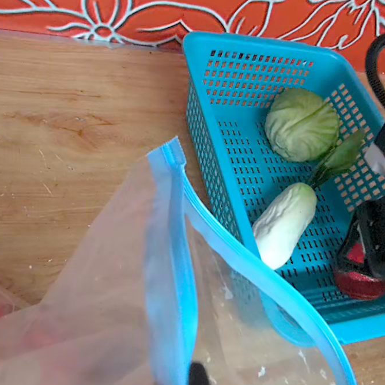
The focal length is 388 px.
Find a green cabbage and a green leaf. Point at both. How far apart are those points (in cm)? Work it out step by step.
Green cabbage: pixel (302, 124), depth ≈ 50.5 cm
Green leaf: pixel (343, 154), depth ≈ 49.7 cm
Offset in the image plane ≈ 6.3 cm
Depth offset = 50.5 - 49.7 = 0.8 cm
Distance = sqrt(offset in the image plane^2 + depth offset^2) = sqrt(6.3^2 + 0.8^2) = 6.4 cm
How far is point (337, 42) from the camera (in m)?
0.735
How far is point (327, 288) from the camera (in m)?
0.465
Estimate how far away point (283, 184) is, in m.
0.539
